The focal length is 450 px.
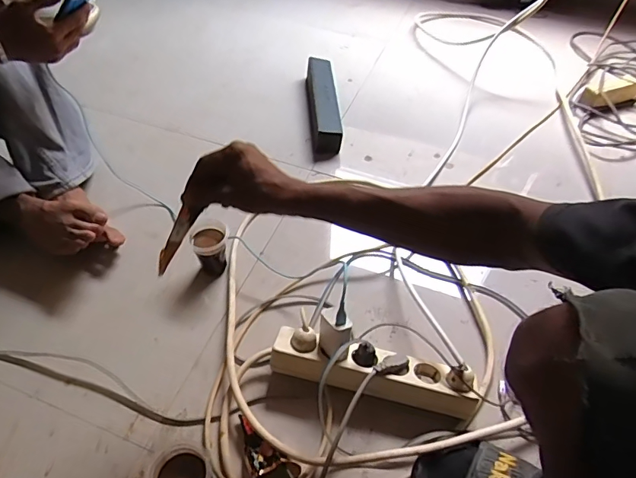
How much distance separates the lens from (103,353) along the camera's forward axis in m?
0.675

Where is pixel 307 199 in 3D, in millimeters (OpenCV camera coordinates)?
(-11, -44, 495)

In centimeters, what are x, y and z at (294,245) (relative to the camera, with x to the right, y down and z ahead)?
(-4.4, 1.2, 82.7)

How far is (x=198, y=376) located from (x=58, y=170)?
44.5 centimetres

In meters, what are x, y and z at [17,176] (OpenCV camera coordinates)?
(-0.508, -0.106, 0.766)

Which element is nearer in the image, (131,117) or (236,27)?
(131,117)

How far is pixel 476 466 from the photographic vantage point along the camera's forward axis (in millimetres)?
567

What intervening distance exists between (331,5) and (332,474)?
1.312 m

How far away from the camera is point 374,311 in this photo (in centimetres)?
75.2

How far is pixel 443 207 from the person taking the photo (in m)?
0.454

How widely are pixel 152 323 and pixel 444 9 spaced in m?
1.319

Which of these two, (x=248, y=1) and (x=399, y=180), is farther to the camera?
(x=248, y=1)

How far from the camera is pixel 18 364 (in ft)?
2.208

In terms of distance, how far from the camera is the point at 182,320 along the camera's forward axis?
73.3 cm

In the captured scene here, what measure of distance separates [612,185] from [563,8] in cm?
79.9

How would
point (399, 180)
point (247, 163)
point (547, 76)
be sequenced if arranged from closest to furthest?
point (247, 163), point (399, 180), point (547, 76)

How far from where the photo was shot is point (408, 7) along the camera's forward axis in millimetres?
1469

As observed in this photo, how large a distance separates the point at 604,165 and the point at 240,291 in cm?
85.4

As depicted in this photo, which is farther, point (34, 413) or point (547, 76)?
point (547, 76)

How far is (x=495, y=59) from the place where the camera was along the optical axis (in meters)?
1.436

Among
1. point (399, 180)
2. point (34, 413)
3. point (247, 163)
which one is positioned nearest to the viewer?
point (247, 163)

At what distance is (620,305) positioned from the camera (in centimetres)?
25.7

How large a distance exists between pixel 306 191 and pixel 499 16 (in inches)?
51.60
